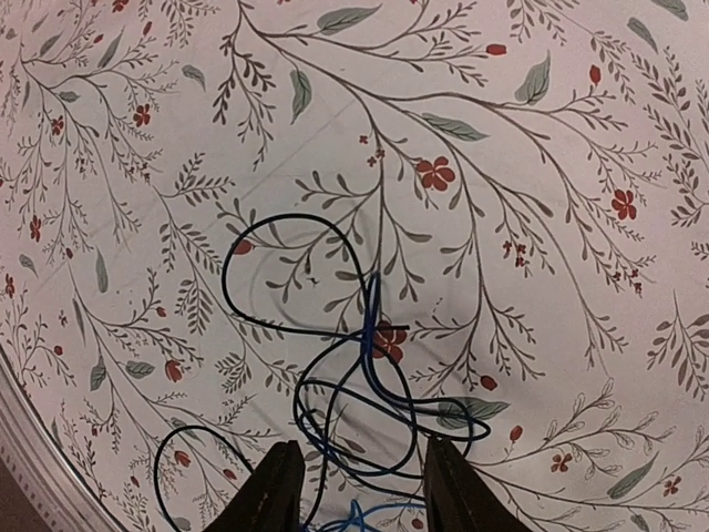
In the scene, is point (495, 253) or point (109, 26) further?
point (109, 26)

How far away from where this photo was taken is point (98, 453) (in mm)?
199

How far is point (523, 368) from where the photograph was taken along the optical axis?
0.152 metres

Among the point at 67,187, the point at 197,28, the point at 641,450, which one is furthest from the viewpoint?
the point at 67,187

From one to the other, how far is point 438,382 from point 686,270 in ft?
0.448

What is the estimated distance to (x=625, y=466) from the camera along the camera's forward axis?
0.471ft

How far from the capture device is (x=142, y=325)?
0.605 feet

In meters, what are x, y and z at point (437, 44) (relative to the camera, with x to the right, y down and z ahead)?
(0.037, -0.101, 0.152)

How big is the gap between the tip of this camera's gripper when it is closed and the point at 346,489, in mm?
98

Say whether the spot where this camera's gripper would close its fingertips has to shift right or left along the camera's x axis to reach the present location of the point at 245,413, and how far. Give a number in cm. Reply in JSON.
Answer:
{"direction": "left", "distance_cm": 5.7}

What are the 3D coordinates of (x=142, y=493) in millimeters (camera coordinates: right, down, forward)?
(-144, 155, 194)

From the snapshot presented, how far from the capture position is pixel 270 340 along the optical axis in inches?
6.74

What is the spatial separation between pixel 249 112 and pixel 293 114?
2.3 centimetres

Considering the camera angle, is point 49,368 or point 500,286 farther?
point 49,368

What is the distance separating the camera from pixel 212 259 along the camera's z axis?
0.573 ft

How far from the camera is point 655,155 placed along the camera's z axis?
0.136 metres

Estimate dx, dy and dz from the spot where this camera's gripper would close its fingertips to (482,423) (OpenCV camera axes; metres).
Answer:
(0.052, 0.016, 0.052)

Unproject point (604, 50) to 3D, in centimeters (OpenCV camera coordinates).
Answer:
(12.2, -10.5, 13.8)

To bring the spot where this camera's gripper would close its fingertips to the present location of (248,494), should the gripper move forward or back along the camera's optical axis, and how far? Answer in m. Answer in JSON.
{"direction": "back", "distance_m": 0.027}

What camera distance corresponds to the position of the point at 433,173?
0.156 metres

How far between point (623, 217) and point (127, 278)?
0.254 metres

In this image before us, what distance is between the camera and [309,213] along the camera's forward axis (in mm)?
165

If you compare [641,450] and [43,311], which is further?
[43,311]

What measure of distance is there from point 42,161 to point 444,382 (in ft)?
0.961

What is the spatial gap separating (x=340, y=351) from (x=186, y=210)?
10.3 centimetres

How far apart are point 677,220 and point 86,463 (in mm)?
398

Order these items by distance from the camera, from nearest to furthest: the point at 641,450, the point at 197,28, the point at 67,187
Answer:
the point at 641,450, the point at 197,28, the point at 67,187
